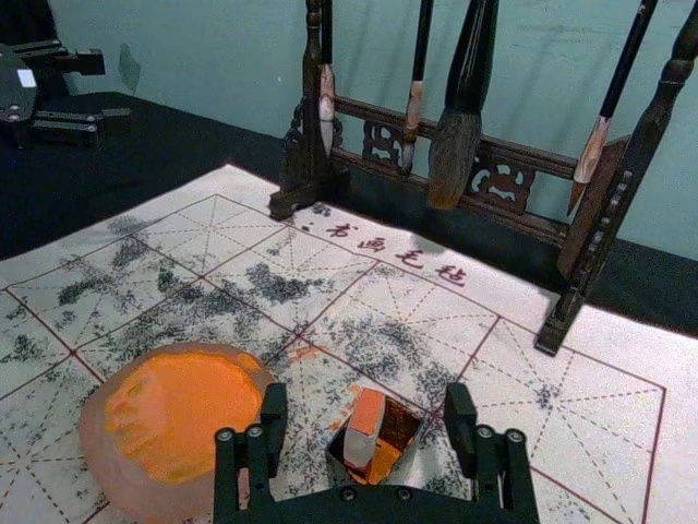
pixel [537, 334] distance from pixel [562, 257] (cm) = 5.4
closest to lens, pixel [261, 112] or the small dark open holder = small dark open holder
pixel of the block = [364, 429]
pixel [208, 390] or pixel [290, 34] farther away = pixel [290, 34]
